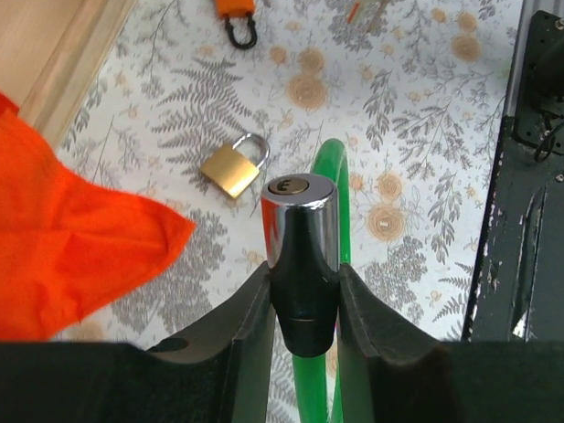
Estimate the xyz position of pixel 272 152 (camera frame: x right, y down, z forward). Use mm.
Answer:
(-9, -63, 424)

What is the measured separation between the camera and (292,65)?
1.488ft

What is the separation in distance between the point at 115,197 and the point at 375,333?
0.36m

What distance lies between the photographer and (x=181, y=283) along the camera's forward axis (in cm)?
38.3

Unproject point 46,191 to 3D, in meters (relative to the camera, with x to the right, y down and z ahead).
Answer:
(-0.215, -0.018, 0.376)

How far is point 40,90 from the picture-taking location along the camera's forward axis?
366 mm

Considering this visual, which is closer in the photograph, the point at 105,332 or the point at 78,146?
the point at 105,332

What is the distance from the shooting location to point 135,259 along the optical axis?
14.78 inches

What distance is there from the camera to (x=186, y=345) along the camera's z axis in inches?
2.85

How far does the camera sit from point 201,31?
454 mm

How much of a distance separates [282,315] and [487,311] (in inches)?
14.16

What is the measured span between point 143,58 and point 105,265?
227mm

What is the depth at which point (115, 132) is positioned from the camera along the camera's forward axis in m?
0.42

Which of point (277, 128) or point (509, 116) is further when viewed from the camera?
point (509, 116)

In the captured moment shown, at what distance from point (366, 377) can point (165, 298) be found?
13.54 inches

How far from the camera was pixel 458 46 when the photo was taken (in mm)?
483

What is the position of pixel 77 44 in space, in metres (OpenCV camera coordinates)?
(-0.189, -0.156, 0.381)

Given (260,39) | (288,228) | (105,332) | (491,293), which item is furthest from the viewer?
(260,39)

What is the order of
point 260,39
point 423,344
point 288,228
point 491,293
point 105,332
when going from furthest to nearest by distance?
point 260,39 > point 491,293 > point 105,332 > point 288,228 > point 423,344

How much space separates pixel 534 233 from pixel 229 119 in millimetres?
365

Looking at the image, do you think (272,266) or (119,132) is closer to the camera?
(272,266)

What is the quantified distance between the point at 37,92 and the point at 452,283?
44.0 centimetres

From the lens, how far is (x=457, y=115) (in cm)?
45.7
